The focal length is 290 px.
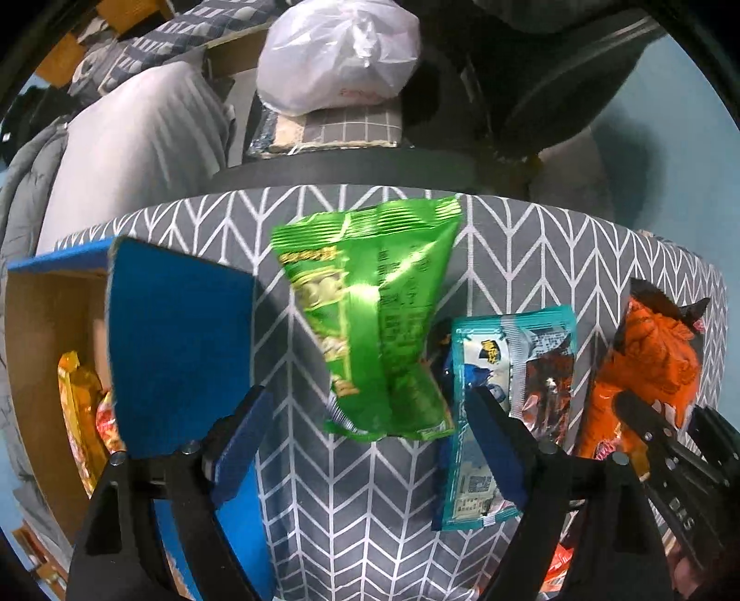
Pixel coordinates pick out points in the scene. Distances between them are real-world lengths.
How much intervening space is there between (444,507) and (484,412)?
4.56 inches

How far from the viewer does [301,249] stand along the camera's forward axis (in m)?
0.115

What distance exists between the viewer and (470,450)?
15.1 cm

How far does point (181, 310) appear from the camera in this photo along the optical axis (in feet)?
0.321

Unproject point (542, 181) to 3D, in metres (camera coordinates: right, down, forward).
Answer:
(0.550, -0.407, 0.705)

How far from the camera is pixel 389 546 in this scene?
0.544 ft

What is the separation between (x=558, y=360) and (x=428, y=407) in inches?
3.59

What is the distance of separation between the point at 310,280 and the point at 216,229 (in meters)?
0.116

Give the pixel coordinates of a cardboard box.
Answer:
(42, 352)

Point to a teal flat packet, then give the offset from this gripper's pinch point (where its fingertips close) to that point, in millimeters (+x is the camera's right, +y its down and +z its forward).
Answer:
(492, 377), offset (71, 3, 17)

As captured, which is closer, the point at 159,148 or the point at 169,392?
the point at 169,392

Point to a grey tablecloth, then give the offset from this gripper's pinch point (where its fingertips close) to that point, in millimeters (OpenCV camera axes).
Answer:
(370, 509), offset (2, 107, 37)

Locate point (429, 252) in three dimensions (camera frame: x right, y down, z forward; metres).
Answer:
(0.023, -0.022, 0.103)

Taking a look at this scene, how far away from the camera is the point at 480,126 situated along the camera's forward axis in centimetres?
39.4

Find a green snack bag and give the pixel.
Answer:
[375,319]

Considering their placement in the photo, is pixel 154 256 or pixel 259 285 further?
pixel 259 285

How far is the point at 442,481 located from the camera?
160mm

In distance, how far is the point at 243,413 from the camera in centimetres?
8.7

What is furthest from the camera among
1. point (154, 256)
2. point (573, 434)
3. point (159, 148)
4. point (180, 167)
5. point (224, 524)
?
point (180, 167)

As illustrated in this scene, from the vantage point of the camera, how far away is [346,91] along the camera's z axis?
1.014 feet

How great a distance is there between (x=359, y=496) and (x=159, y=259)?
0.185 m

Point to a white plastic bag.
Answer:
(338, 56)
